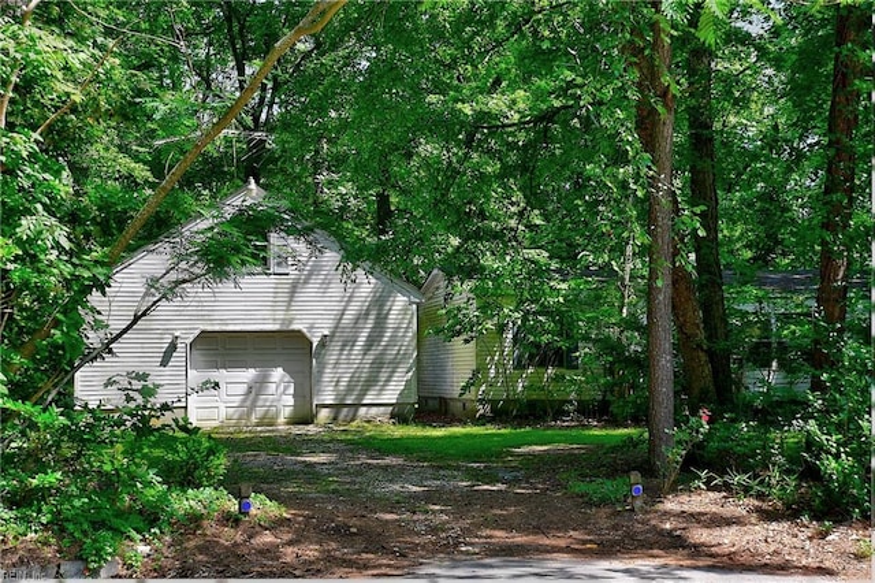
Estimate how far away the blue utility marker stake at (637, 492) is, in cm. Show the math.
Endpoints: (636, 471), (637, 513)
Real size ≈ 40.4 cm
Size in the image = √((637 − 636)² + (513 − 471)²) = 42 px
Focal length ≈ 930 px
Distance = focal length × real size ÷ size in the image = 930 × 40.4 ÷ 42 = 894.6 cm
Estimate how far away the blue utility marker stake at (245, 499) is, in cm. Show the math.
Endpoints: (244, 483), (244, 516)
Real size ≈ 28.5 cm
Size in the image = 516 − 483 = 33 px
Distance = focal length × real size ÷ size in the image = 930 × 28.5 ÷ 33 = 803.2 cm
